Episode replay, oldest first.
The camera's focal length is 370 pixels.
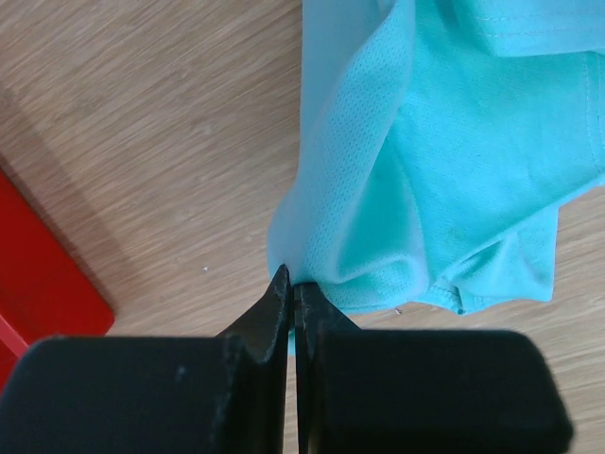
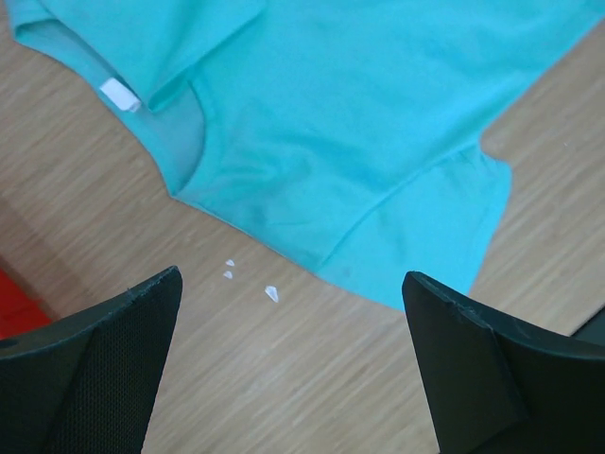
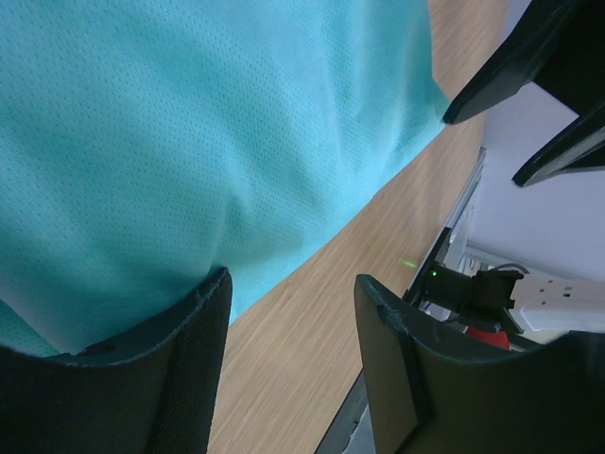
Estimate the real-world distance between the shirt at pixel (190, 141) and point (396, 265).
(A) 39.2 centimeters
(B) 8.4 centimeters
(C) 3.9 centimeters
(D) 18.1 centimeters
A
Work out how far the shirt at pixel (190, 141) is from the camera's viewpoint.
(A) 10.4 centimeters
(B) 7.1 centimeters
A
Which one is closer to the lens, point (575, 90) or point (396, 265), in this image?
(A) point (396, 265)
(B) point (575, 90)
B
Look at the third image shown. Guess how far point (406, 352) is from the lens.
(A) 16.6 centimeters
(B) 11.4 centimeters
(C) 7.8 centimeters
C
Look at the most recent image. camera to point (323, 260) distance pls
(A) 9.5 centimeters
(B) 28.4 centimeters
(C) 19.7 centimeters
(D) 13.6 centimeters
B
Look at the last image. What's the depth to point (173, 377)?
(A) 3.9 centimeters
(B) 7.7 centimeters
B
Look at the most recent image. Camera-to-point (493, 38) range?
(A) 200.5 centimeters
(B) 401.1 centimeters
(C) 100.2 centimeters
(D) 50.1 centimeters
D
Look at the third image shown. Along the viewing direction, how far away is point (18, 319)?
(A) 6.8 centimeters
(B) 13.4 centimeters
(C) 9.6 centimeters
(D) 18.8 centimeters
C
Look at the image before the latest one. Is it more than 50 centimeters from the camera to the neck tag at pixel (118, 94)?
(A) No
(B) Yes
A
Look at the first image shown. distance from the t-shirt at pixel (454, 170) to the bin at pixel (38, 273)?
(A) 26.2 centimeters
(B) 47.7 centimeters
A
